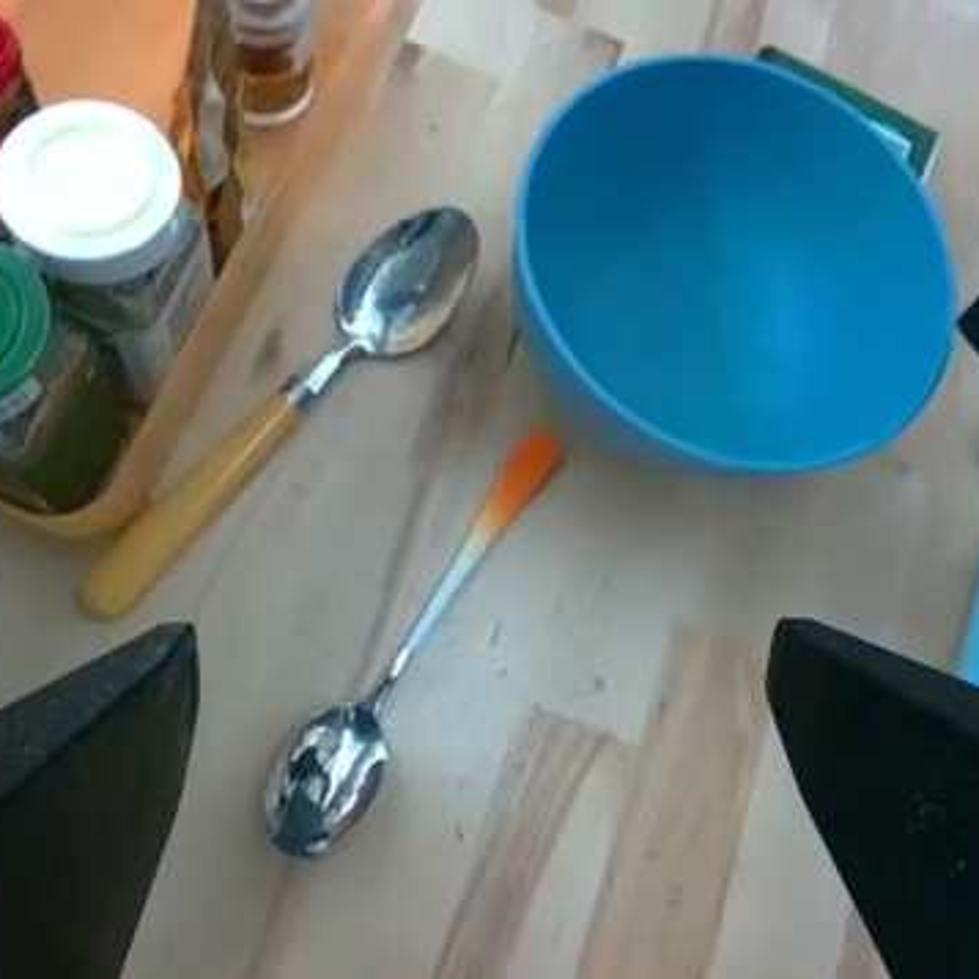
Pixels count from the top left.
Cropping steadily from the right border, which object starts losing pixels first: the silver spoon located at [407, 283] or the brown packet located at [207, 122]?
Options: the silver spoon | the brown packet
the silver spoon
To slide the silver spoon located at [407, 283] until it touches the brown packet located at [207, 122], which way, right or left, must the silver spoon located at [407, 283] be pushed as seen in the image?
Options: right | left
left
A scan reads the image's pixels row by row starting from the top. Which does it reach first, the brown packet located at [207, 122] or the silver spoon located at [407, 283]?
Options: the brown packet | the silver spoon
the brown packet
